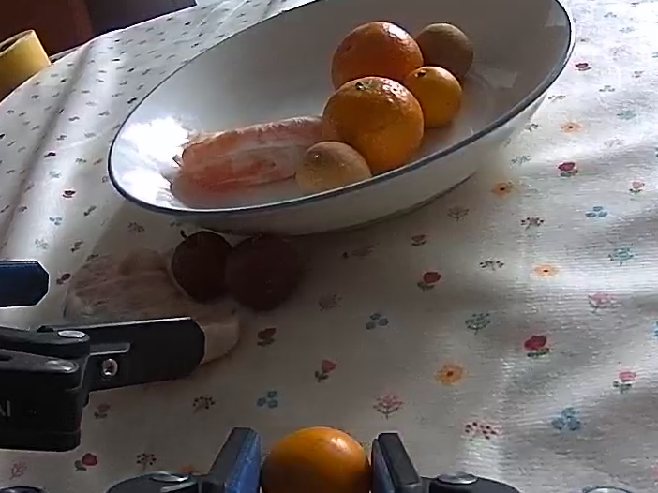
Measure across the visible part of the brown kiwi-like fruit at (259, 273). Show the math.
True size ≈ 2.6 cm
Edges: (226, 273), (302, 273)
Size in pixels = 302 - 226 = 76 px
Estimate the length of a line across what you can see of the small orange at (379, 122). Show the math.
True size ≈ 3.9 cm
Edges: (334, 92), (417, 148)
Size in pixels = sqrt((417 - 334)^2 + (148 - 92)^2) = 100 px
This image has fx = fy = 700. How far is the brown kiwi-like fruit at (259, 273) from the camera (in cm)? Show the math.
Distance = focal length * true size / size in pixels = 700 * 2.6 / 76 = 23.9 cm
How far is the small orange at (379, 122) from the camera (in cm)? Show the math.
Distance = focal length * true size / size in pixels = 700 * 3.9 / 100 = 27.3 cm
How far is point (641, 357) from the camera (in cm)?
17.2
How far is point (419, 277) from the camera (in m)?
0.226
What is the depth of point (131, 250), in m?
0.295
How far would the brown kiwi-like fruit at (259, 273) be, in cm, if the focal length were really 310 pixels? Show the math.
Distance = focal length * true size / size in pixels = 310 * 2.6 / 76 = 10.6 cm
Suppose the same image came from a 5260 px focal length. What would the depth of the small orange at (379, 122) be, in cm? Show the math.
Distance = focal length * true size / size in pixels = 5260 * 3.9 / 100 = 205.1 cm
